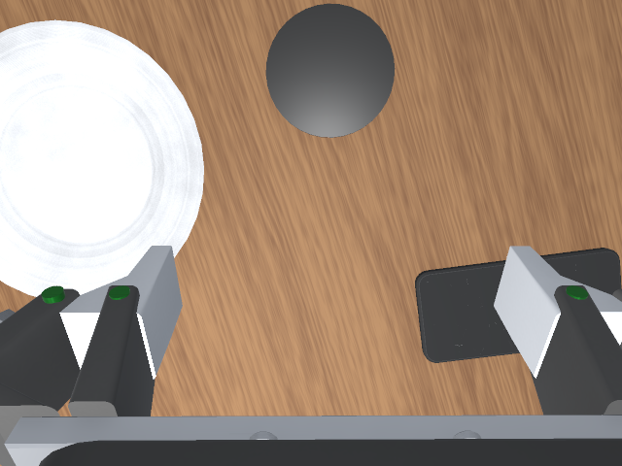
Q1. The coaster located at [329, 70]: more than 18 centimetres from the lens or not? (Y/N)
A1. Y

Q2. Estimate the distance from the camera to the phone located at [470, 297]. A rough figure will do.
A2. Roughly 32 centimetres.

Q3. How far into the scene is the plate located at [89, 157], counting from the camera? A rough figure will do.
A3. It's roughly 32 centimetres from the lens.

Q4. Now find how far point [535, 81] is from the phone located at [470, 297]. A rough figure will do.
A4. roughly 16 centimetres

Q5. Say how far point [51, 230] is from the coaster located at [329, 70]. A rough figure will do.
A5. Just about 23 centimetres.

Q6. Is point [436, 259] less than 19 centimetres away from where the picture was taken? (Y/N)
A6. N

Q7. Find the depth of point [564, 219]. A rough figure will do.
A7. That's 32 centimetres.

